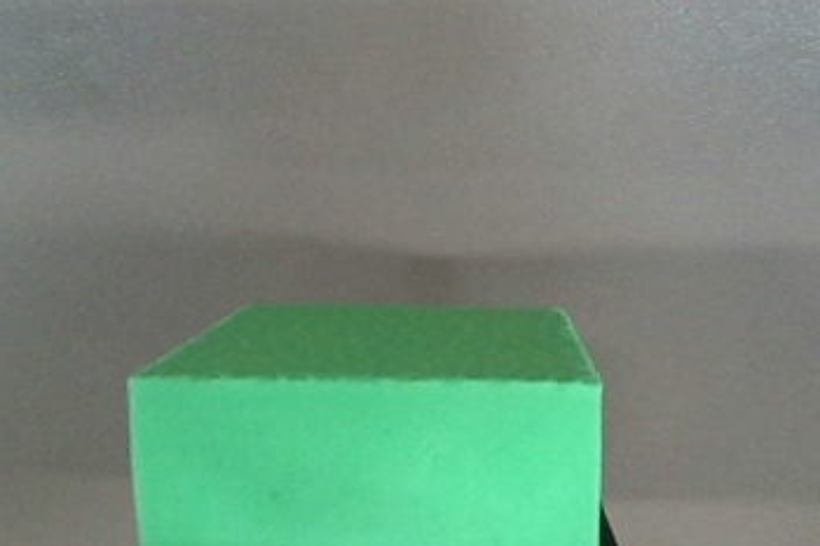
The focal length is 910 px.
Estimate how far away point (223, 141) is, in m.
0.215
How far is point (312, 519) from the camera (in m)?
0.112
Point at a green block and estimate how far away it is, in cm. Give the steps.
Location: (369, 479)
Edge pixels: (139, 526), (596, 526)
Size in pixels = 596 - 139 = 457 px
True size ≈ 5.8 cm
Distance from the camera = focal length × true size / size in pixels = 910 × 5.8 / 457 = 11.5 cm
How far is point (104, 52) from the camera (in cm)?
21.3
